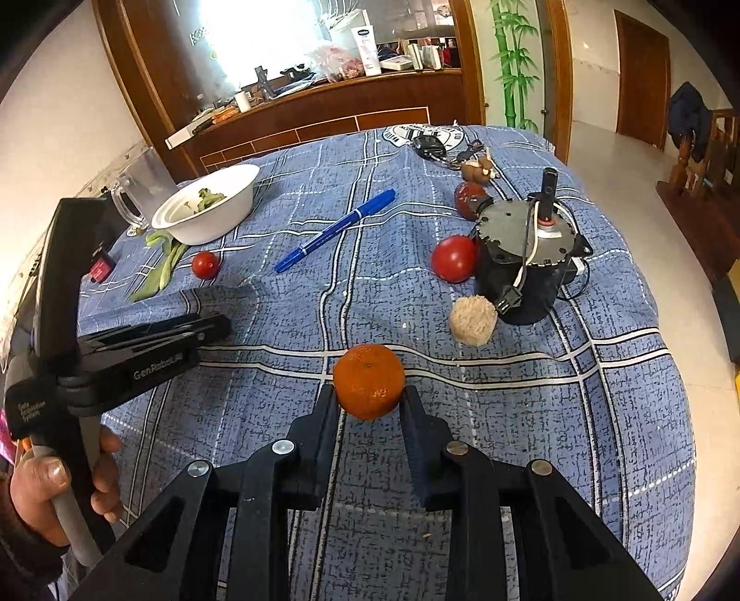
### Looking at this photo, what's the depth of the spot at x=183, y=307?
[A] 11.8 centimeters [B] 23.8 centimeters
[B]

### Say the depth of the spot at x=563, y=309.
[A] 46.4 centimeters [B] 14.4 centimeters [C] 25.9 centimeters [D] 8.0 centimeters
[B]

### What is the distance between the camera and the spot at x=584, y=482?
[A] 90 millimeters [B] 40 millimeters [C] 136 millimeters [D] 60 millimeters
[A]

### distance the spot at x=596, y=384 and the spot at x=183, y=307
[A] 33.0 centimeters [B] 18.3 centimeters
[A]

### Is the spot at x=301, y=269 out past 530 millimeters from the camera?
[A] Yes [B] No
[B]

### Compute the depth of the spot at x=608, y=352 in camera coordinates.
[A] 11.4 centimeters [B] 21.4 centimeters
[A]

